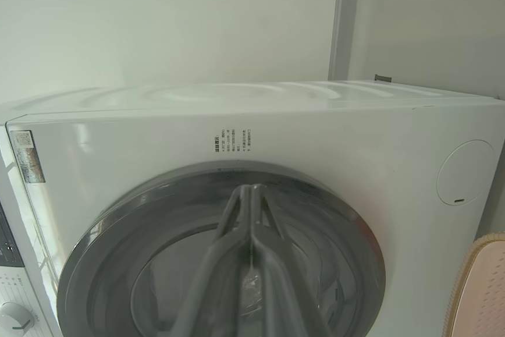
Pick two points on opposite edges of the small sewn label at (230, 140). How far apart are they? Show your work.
Physical size ≈ 5.0 cm
Opposite edges: (213, 140), (252, 140)
Size in pixels = 252 − 213 = 39 px
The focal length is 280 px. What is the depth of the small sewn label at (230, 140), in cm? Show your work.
Depth = focal length × physical size / size in pixels = 280 × 5.0 / 39 = 35.9 cm
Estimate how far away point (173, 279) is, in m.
0.461
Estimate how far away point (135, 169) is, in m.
0.366
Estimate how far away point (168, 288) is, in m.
0.467
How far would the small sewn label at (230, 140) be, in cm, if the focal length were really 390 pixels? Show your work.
Depth = focal length × physical size / size in pixels = 390 × 5.0 / 39 = 50.0 cm
